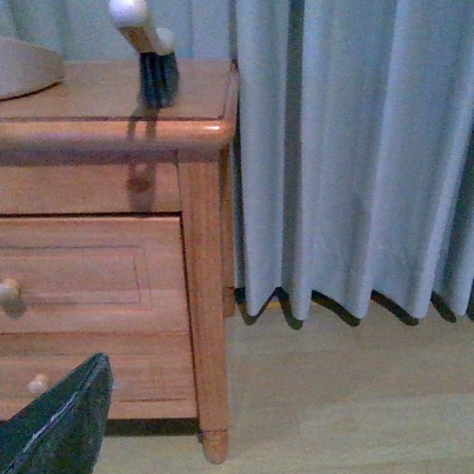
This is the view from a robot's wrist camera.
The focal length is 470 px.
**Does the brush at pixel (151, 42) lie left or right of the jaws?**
Left.

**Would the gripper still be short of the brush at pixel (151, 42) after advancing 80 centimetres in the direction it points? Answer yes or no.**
No.

